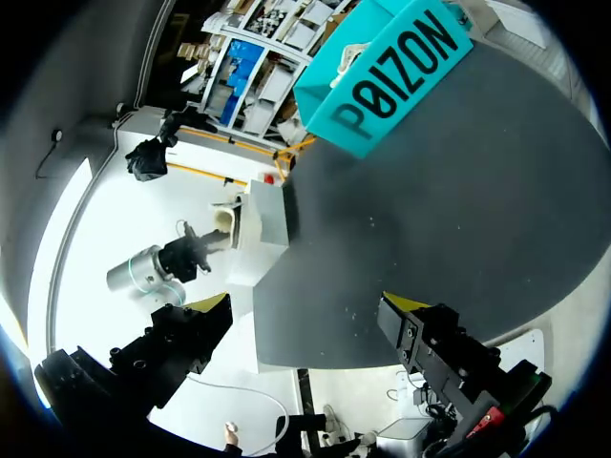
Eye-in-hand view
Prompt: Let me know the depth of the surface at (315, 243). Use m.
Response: 0.531 meters from the camera.

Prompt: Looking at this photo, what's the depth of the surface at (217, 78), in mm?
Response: Roughly 1765 millimeters.

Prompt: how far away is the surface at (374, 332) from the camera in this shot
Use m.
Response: It's 0.306 meters away.

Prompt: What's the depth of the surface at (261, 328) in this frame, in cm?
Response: Its depth is about 75.1 centimeters.

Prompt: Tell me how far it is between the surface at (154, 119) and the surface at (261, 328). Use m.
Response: Roughly 2.945 meters in a straight line.

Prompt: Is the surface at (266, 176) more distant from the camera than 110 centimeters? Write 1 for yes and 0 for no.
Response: 1

